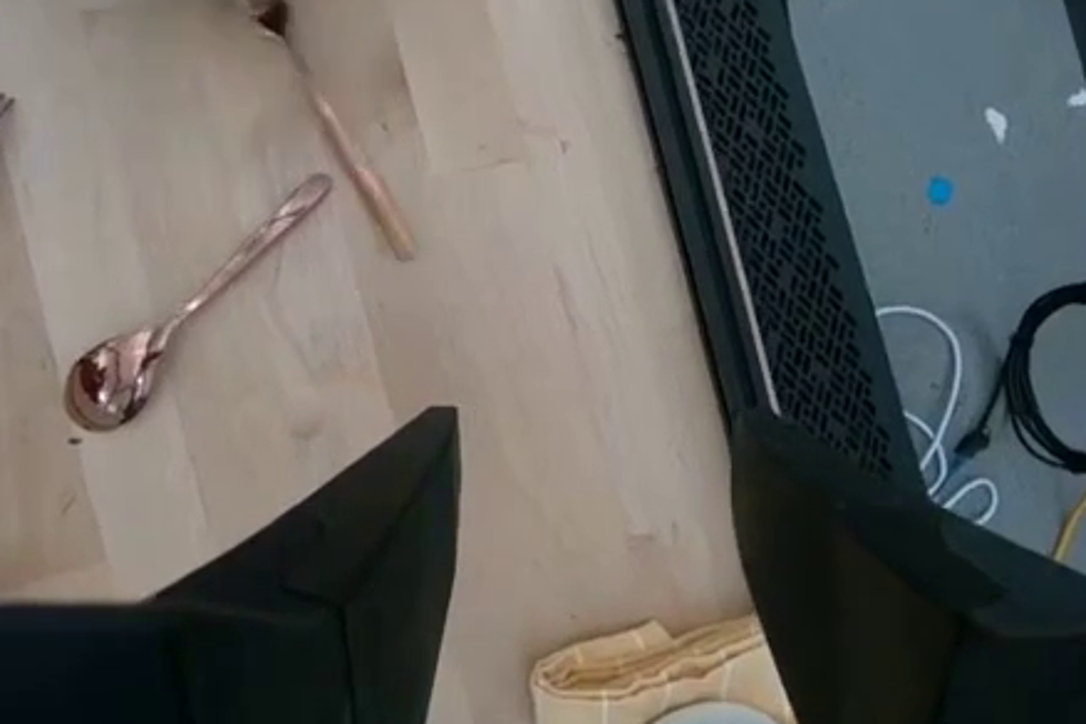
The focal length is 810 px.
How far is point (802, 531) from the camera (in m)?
0.08
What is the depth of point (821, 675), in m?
0.08
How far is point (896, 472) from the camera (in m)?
0.72
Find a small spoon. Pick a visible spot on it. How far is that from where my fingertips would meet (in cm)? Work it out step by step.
Where the fingertips would meet: at (593, 442), depth ≈ 10.9 cm
Small spoon: at (112, 370), depth ≈ 36.6 cm
Ahead = object depth − fingertip depth = 36.6 − 10.9 = 25.7 cm
Right of the fingertips ≈ -19.4 cm
Down from the fingertips ≈ 1.2 cm
Straight-line distance = √(ahead² + right² + down²) = √(25.7² + (-19.4)² + 1.2²) = 32.2 cm
